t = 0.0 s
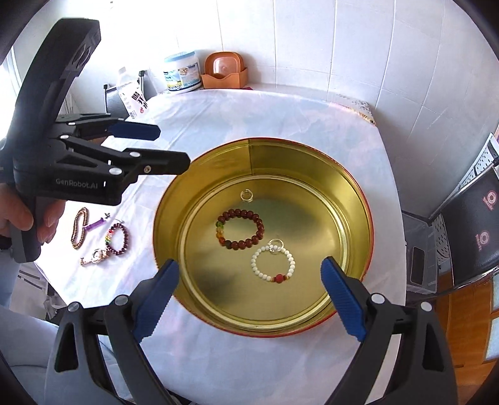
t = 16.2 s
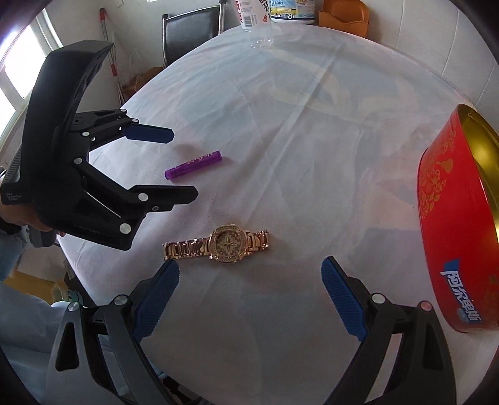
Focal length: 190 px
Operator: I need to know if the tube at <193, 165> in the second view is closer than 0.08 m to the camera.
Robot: Nope
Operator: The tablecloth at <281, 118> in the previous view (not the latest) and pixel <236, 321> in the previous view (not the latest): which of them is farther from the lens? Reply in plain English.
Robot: That would be the tablecloth at <281, 118> in the previous view (not the latest).
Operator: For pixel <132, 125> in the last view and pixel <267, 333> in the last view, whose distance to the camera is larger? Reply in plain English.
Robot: Pixel <132, 125> in the last view lies farther out.
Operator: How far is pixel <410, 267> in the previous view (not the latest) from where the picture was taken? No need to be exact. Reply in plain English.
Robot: The camera is 0.47 m from pixel <410, 267> in the previous view (not the latest).
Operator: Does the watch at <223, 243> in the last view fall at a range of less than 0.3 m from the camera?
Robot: Yep
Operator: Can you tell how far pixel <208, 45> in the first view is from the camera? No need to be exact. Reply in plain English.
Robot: It's roughly 0.54 m from the lens.
